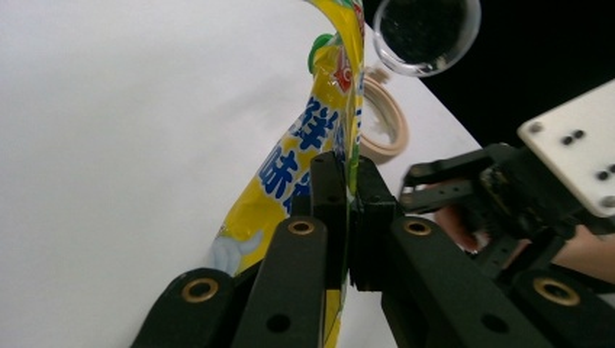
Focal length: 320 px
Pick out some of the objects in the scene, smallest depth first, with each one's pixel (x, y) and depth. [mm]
clear plastic cup: [419, 38], 261 mm
beige tape roll: [389, 113], 277 mm

